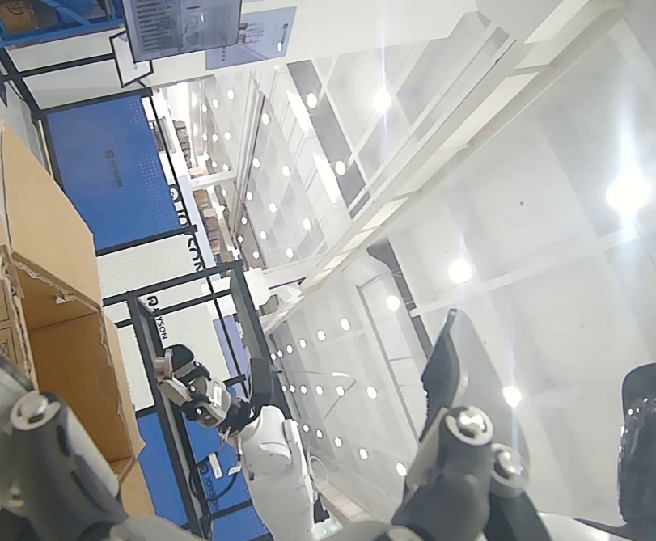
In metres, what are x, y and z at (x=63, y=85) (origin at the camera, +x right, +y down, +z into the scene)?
(-2.394, -1.720, 3.235)

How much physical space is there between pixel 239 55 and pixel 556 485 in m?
6.508

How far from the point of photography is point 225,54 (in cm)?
364.0

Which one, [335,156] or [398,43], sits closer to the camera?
[398,43]

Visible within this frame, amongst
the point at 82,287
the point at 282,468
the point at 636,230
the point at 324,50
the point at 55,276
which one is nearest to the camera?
the point at 55,276

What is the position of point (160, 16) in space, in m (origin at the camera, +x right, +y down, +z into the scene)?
(-1.095, -1.693, 2.475)

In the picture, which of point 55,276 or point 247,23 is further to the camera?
point 247,23

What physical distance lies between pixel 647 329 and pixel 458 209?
2703mm

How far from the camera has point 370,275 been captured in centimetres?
664.5

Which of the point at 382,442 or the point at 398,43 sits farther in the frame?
the point at 382,442

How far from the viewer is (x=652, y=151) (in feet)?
15.861

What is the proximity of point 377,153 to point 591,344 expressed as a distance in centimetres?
372.3

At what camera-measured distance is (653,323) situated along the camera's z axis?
15.963 feet

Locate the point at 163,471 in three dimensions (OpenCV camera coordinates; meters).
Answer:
(-1.228, 1.531, 2.671)

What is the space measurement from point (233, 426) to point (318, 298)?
20.693 ft

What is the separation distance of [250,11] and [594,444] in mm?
6197

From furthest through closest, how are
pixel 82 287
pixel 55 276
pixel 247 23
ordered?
pixel 247 23 → pixel 82 287 → pixel 55 276

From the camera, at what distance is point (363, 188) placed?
607.4cm

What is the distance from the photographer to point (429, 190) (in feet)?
20.644

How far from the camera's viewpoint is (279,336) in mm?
6698

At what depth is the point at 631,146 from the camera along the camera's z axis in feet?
16.285

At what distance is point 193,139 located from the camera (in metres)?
5.558

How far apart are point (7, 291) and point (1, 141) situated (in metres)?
0.132
